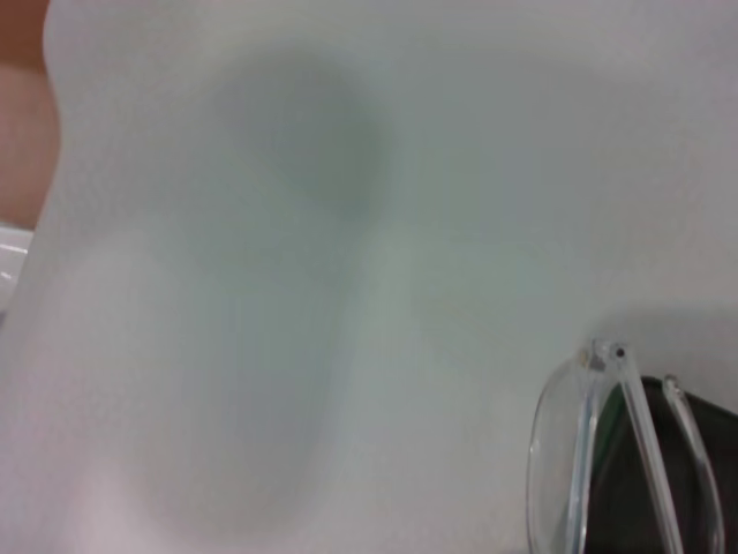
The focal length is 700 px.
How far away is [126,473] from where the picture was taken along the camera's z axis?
24.5cm

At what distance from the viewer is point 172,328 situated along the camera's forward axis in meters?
0.256

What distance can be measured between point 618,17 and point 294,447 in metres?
0.209

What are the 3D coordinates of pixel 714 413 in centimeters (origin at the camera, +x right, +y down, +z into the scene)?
(11.4, 4.6, 23.8)

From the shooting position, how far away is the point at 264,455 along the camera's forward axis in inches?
9.78

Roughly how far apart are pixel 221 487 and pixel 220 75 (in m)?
0.156

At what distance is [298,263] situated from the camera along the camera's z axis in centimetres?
26.2

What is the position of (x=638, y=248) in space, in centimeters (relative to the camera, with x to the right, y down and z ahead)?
(9.9, -1.1, 26.5)

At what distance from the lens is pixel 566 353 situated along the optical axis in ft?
0.844

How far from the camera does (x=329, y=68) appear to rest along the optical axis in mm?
278

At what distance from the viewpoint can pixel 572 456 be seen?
0.801 ft

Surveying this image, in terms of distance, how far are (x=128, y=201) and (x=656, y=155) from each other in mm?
202

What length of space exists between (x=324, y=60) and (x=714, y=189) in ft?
0.520

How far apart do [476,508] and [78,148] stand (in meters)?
0.199

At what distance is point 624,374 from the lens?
251mm

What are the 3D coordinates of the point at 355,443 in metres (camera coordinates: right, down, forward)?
(-0.008, 0.059, 0.250)

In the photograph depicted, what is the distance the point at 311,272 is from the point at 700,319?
0.476 feet

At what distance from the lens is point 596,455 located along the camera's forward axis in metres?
0.237
